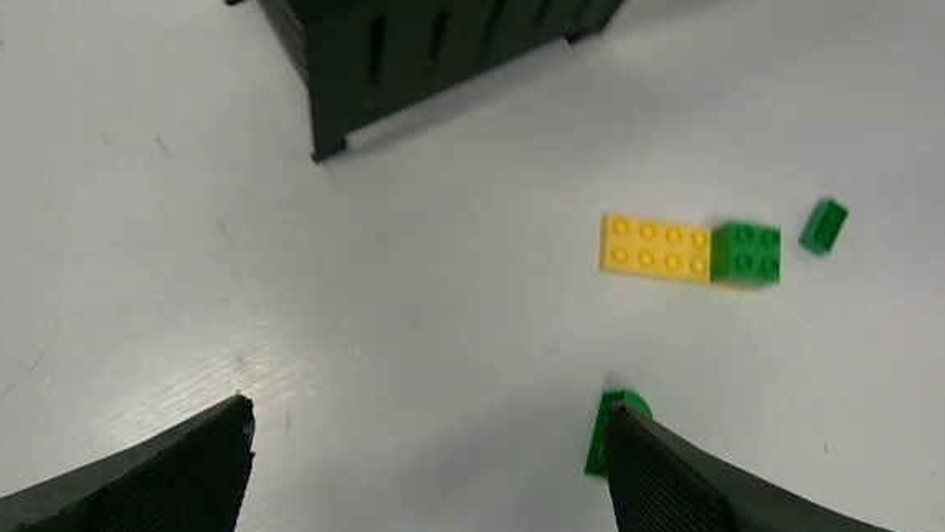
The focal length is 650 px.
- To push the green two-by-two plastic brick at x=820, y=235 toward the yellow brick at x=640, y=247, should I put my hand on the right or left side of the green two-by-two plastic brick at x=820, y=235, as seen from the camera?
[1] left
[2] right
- [2] right
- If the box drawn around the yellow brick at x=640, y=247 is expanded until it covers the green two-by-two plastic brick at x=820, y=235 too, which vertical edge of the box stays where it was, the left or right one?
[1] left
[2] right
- [1] left
